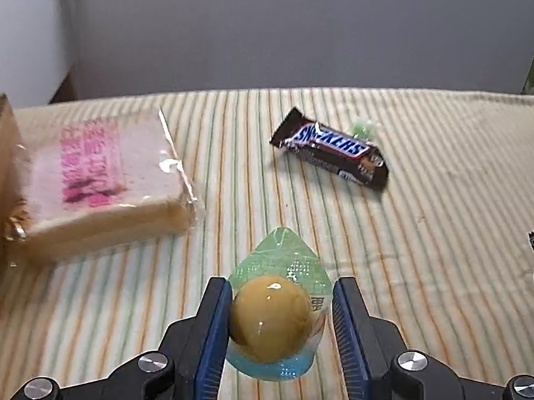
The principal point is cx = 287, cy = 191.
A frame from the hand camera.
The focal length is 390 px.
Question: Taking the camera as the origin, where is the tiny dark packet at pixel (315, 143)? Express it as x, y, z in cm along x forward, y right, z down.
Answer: [26.4, 2.4, -3.0]

